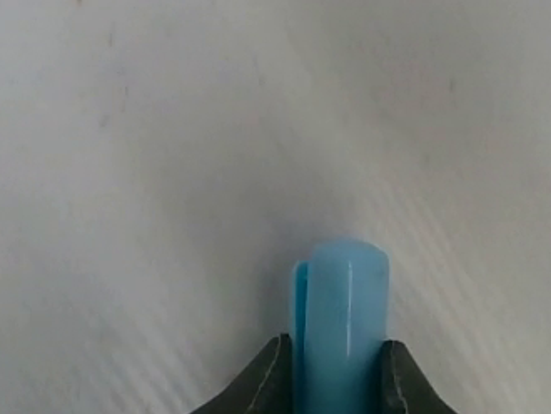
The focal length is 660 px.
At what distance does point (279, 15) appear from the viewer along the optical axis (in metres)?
0.154

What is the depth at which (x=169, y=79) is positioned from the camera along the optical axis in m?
0.154

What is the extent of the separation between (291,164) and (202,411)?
0.223 feet

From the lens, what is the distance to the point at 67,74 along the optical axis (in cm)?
15.5

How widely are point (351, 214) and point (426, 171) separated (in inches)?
0.80

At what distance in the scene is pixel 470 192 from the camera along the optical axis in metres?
0.150

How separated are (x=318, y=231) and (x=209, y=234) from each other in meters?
0.025

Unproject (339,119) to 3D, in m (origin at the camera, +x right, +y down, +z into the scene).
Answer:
(0.015, -0.020, 0.152)

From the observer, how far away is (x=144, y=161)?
0.153m

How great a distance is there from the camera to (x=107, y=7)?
0.155 m

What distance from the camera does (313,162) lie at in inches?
5.98

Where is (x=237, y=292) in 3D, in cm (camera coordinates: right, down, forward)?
(-0.8, 2.0, 15.1)

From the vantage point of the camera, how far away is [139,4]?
0.509 feet

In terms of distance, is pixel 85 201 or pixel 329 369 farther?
pixel 85 201

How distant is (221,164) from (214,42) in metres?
0.027

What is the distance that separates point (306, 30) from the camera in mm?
154

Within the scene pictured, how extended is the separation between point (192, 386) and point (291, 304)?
0.031 metres

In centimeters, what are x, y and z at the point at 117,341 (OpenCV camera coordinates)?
(-3.5, 3.1, 15.1)

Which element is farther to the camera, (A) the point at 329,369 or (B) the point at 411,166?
(B) the point at 411,166

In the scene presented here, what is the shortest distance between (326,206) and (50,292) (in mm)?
65
